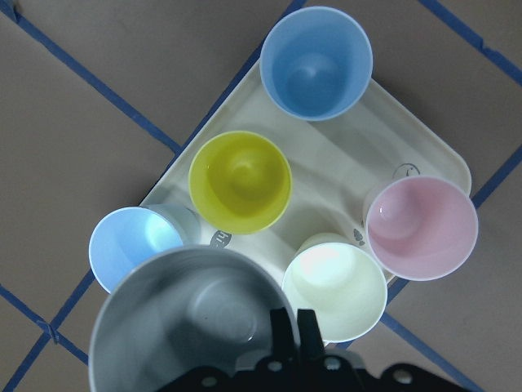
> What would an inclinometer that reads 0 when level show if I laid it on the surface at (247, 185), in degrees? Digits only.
6
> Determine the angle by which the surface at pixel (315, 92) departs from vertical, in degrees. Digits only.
82
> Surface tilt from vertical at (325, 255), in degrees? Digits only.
81
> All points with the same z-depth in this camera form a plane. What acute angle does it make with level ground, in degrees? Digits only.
9
